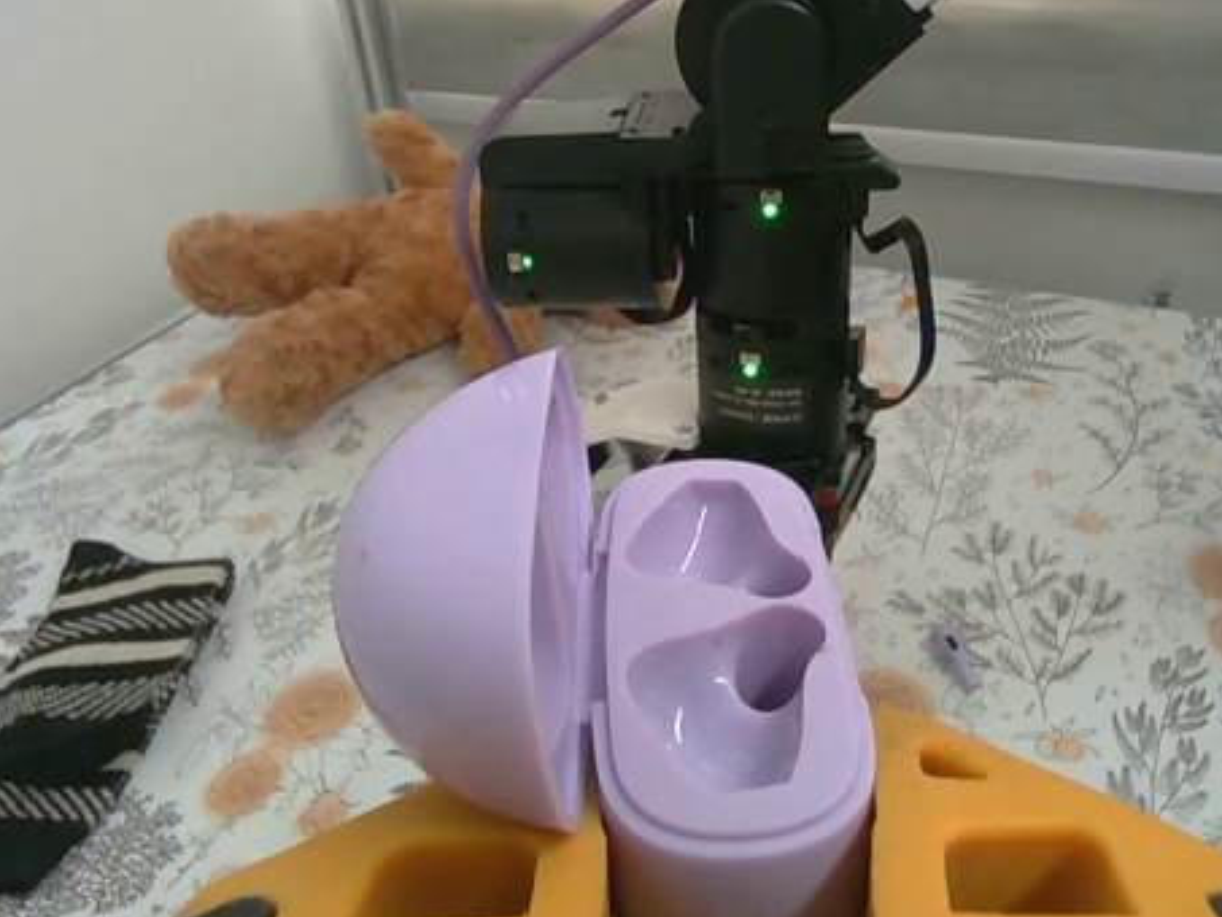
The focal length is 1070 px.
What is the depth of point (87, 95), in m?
0.717
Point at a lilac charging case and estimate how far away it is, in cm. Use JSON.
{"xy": [664, 645], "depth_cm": 8.5}
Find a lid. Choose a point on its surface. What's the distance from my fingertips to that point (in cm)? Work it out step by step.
Where the fingertips would meet: at (738, 779), depth ~ 9.3 cm
Lid: at (462, 565), depth ~ 7.1 cm
Forward = object depth - fingertip depth = 7.1 - 9.3 = -2.2 cm
Right of the fingertips ~ -1.9 cm
Down from the fingertips ~ -2.3 cm
Distance = sqrt(forward**2 + right**2 + down**2) = sqrt((-2.2)**2 + (-1.9)**2 + (-2.3)**2) = 3.7 cm
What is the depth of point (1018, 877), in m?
0.072
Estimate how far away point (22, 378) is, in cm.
70.9
